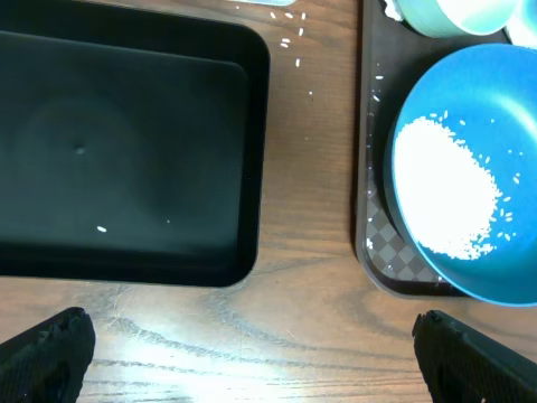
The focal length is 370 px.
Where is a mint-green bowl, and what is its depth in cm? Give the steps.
Pixel: (443, 18)
Edge pixels: (405, 19), (509, 19)
Span in pixels = 509 - 405 = 104 px
True span ≈ 8.2 cm
Depth = focal length × true span / span in pixels = 370 × 8.2 / 104 = 29.2 cm
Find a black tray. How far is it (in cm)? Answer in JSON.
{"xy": [79, 106], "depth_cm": 27.0}
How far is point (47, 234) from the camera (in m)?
0.258
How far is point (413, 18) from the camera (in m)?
0.295
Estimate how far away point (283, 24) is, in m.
0.305
